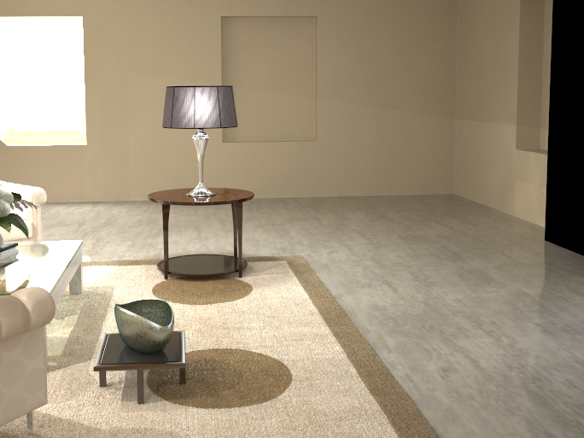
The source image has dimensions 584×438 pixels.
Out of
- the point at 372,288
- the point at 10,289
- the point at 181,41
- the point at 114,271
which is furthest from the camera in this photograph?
the point at 181,41

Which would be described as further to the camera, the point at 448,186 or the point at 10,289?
the point at 448,186

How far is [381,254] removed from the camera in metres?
5.44

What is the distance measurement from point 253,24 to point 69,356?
5.49 m

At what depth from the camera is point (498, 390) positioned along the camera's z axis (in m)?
3.02

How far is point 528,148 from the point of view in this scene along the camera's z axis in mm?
6999

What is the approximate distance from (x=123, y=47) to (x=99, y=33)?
0.93 ft

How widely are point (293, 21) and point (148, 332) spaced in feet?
19.4

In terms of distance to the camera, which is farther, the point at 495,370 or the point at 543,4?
the point at 543,4

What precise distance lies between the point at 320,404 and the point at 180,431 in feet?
1.78

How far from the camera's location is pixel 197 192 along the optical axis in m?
4.70

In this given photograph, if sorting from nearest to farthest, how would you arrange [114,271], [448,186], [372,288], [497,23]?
[372,288] < [114,271] < [497,23] < [448,186]

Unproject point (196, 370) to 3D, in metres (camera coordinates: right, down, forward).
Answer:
(-0.39, 0.63, 3.14)

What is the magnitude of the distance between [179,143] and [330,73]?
1790mm

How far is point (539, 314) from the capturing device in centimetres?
402

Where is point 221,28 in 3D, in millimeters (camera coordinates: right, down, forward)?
(-754, -2045, 7989)

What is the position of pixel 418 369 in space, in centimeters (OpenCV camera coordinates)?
(52, 62, 323)

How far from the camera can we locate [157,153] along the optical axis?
314 inches

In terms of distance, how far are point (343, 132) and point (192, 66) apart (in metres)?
1.78

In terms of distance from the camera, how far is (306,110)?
828 cm

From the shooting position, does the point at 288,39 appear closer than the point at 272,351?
No

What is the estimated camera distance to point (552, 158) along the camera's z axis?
5.76m

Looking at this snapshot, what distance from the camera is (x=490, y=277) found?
480cm
